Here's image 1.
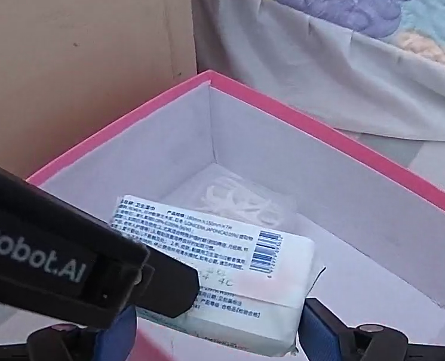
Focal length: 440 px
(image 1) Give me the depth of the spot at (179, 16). About 404 mm.
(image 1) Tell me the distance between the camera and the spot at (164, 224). About 153 mm.
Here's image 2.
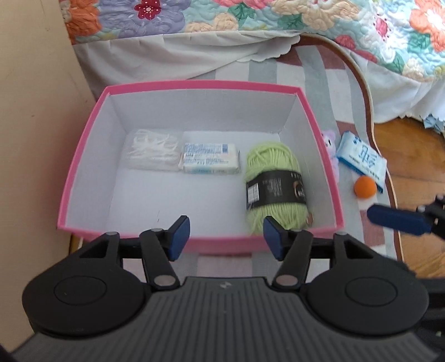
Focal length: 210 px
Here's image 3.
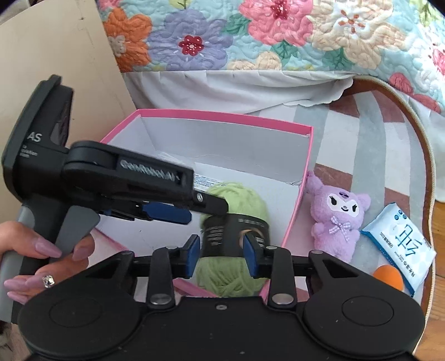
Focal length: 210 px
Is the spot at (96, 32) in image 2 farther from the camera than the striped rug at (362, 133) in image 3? No.
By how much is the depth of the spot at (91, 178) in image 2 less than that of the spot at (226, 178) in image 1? 179 mm.
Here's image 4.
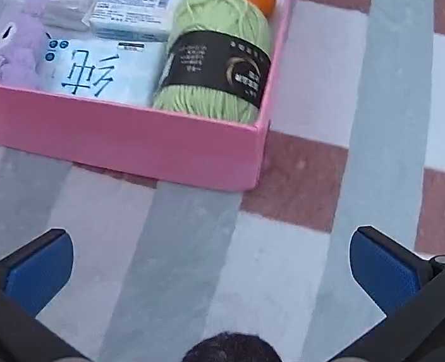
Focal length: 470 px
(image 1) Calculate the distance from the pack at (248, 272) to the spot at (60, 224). About 81 mm.
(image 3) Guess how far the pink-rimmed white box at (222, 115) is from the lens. About 260 mm.
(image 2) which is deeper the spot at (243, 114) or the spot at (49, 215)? The spot at (243, 114).
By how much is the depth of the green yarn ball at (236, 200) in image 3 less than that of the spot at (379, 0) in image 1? 193 mm.
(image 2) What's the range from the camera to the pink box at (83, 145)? About 204 mm.
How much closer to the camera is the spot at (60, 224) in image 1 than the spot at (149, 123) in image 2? 246 mm.
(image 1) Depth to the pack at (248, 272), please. About 141 mm.
